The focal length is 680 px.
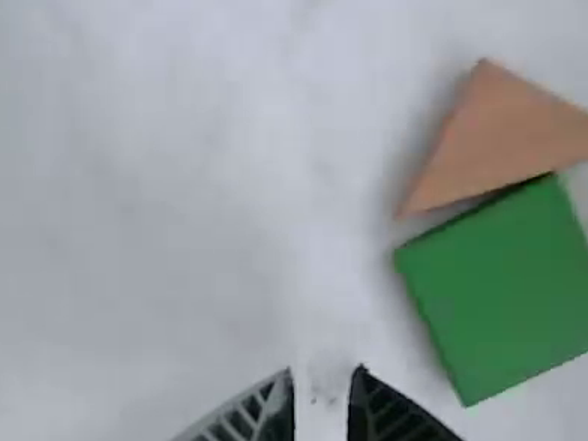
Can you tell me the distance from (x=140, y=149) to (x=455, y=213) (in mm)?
64

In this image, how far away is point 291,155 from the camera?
0.137 metres

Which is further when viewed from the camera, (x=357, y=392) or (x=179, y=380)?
(x=179, y=380)

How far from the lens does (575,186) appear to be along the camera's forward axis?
0.131 meters

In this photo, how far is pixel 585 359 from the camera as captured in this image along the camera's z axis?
0.134m

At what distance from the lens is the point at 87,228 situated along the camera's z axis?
144mm

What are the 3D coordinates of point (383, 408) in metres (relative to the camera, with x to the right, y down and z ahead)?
(0.015, 0.032, 0.113)

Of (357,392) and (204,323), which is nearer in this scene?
(357,392)

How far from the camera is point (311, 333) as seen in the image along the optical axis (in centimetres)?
14.0

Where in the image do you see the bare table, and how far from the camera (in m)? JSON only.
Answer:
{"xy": [81, 138], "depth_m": 0.142}

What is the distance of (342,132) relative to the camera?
0.135 m

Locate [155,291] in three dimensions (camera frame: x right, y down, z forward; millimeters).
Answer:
(-29, 15, 143)

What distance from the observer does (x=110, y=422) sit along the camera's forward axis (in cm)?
14.7

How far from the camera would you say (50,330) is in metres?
0.147

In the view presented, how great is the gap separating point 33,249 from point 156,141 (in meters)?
0.035

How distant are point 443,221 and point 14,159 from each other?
88mm
